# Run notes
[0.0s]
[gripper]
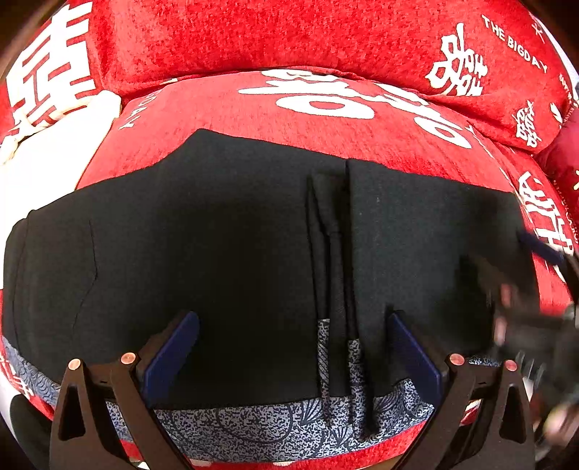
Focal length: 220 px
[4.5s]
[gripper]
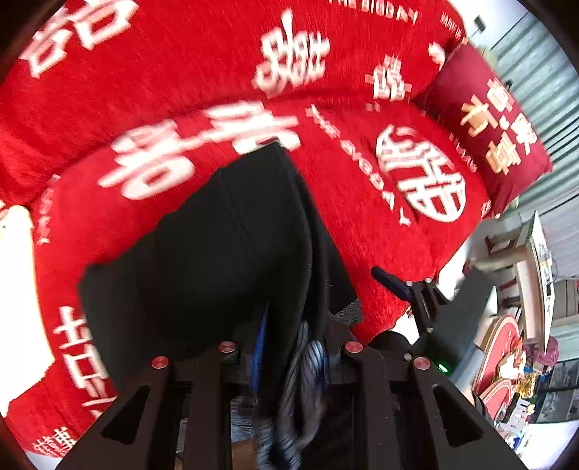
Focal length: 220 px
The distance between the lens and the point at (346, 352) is 76 millimeters.
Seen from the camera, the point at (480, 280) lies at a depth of 121 millimeters.
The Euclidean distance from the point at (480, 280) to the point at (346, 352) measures 129 millimeters.
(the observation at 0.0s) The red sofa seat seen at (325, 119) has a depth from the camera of 209 millimeters.
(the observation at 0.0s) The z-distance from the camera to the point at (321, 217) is 123 millimeters.
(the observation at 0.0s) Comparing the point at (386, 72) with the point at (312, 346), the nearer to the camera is the point at (312, 346).
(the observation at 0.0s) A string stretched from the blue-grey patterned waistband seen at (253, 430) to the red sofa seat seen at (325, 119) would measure 266 millimeters.
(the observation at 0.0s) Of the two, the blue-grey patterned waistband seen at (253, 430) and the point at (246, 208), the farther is the point at (246, 208).
